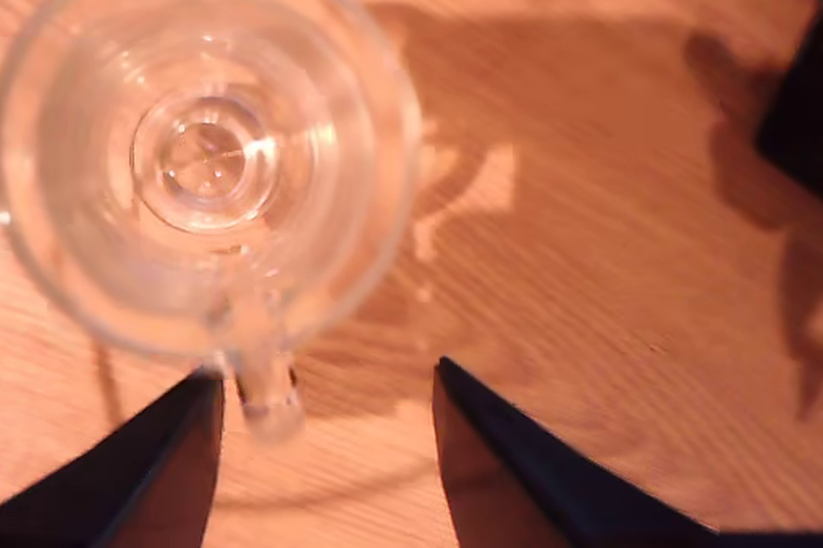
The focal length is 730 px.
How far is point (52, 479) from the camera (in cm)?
9.0
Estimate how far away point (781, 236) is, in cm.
25.0
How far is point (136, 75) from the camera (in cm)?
21.3
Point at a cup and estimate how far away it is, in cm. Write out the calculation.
Pixel: (202, 143)
Endpoints: (14, 39), (389, 262)
Size in the image = sqrt((389 - 14)**2 + (262 - 39)**2) = 436 px
Physical size ~ 12.7 cm
Depth = focal length * physical size / size in the image = 730 * 12.7 / 436 = 21.3 cm
